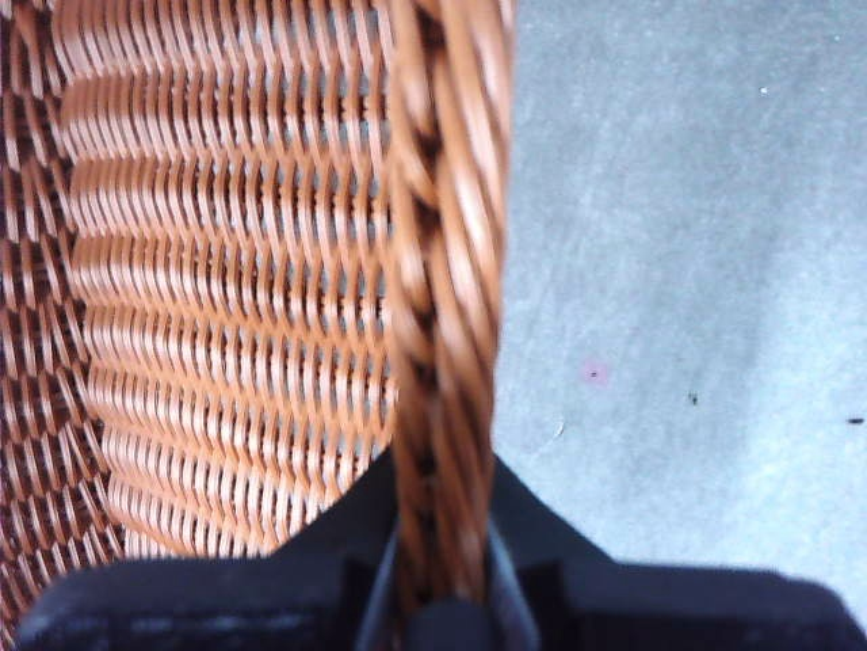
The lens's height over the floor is 24.5 centimetres.
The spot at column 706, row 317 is 0.0 centimetres above the floor.
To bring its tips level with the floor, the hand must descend 12.4 centimetres.
